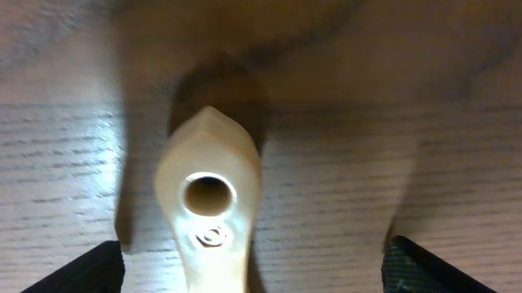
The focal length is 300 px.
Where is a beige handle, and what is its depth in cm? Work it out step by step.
Pixel: (208, 170)
Endpoints: (164, 214), (255, 214)
Apparent size = 255 - 164 = 91 px
Physical size: about 2.2 cm
Distance = focal length * physical size / apparent size = 300 * 2.2 / 91 = 7.3 cm
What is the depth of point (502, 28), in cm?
6.6
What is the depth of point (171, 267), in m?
0.104
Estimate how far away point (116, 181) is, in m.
0.087
